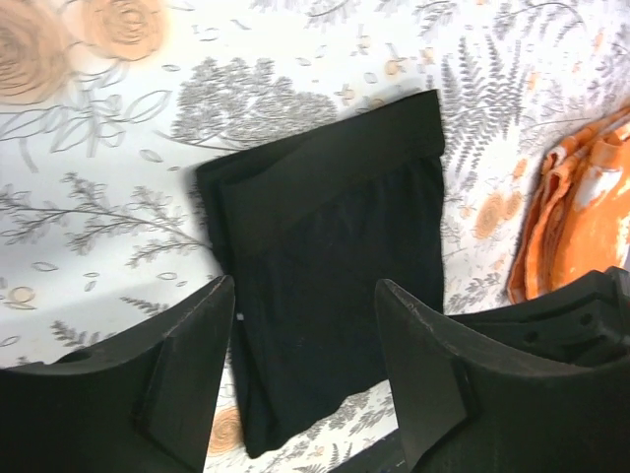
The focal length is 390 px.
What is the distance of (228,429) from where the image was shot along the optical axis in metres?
0.257

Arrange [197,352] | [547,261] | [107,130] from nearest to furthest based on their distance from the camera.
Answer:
[197,352], [107,130], [547,261]

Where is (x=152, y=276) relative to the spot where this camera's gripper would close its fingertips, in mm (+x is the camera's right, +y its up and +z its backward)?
(-73, 1, -36)

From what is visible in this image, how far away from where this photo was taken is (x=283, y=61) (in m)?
0.185

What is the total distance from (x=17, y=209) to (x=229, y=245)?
8.4cm

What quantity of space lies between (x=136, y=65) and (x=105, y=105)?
0.020 m

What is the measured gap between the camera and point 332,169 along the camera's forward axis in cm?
20.9

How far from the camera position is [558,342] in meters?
0.214

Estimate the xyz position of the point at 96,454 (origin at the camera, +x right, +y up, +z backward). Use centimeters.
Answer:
(-3.4, -3.4, -6.1)

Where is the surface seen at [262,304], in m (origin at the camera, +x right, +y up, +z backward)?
(-0.024, -0.035, -0.210)

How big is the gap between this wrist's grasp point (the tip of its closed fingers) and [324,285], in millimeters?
96

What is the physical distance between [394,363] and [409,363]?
0.060 feet

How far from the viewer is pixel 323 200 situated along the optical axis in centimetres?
21.5

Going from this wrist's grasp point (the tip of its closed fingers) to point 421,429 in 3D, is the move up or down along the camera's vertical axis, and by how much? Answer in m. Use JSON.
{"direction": "down", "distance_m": 0.028}

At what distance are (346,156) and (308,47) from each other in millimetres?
58

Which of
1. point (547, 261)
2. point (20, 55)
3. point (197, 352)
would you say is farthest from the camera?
point (547, 261)

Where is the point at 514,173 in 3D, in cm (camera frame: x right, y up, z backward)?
(19.6, 6.3, -36.3)

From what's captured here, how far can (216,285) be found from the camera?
132 mm

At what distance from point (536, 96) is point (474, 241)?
0.456ft

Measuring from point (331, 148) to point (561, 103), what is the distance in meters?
0.297

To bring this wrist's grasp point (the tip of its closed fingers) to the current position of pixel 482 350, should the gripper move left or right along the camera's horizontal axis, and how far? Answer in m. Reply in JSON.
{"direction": "right", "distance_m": 0.038}

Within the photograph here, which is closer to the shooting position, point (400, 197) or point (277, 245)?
point (277, 245)

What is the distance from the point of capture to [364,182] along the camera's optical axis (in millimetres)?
228

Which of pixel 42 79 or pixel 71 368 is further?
pixel 42 79

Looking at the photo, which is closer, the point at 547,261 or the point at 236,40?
the point at 236,40

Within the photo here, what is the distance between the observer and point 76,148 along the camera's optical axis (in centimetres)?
14.8

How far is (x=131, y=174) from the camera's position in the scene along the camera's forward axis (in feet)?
0.536
